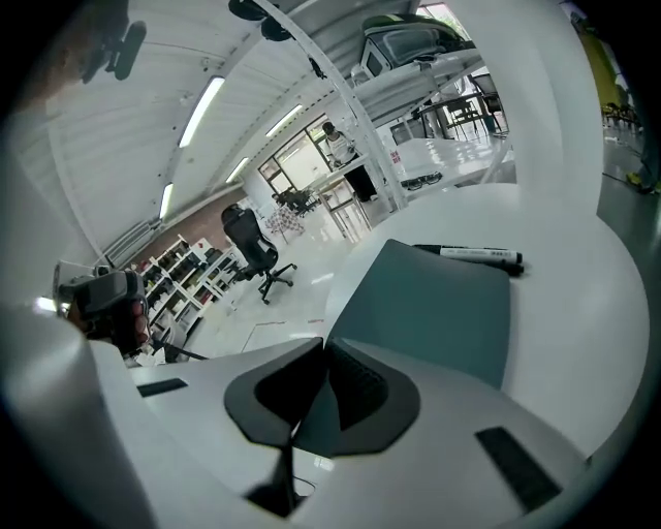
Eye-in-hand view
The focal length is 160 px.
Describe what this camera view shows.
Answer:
A fisheye view from a gripper looks over a round white table with a flat grey-green item and markers on it. Behind it is a bright room with a shiny floor, a black office chair, white shelves full of items and a person standing near a table. Long lights run along the white ceiling.
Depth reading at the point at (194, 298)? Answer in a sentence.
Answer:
The z-distance from the camera to the point at (194, 298) is 10.3 feet.
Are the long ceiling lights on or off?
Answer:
They are on.
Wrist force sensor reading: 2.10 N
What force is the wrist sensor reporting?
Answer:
The wrist sensor reports a force of 2.10 N.
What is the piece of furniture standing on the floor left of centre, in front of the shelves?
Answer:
It is a black office chair on a wheeled base.
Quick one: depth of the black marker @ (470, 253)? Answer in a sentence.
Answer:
The distance between the lens and the black marker @ (470, 253) is 0.5 feet.
